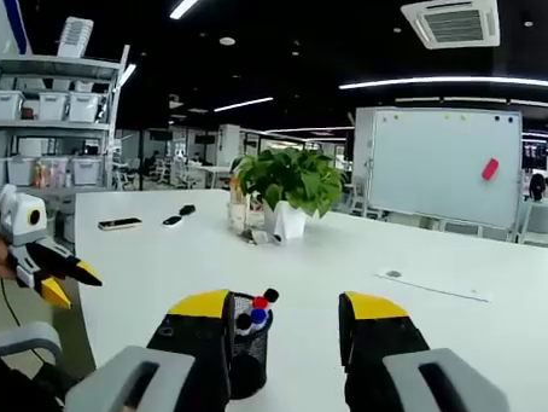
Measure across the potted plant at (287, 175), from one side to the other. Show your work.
True span ~ 23.7 cm
Opposite edges: (272, 150), (311, 216)
Apparent span = sqrt((311 - 272)**2 + (216 - 150)**2) = 77 px
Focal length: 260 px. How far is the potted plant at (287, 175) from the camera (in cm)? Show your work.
Distance from the camera = focal length * true span / apparent span = 260 * 23.7 / 77 = 80.0 cm
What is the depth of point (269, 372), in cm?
24.4
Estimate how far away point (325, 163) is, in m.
0.857
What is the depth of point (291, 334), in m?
0.328
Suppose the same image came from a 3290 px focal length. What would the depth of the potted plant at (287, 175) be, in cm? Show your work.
Distance from the camera = focal length * true span / apparent span = 3290 * 23.7 / 77 = 1012.6 cm
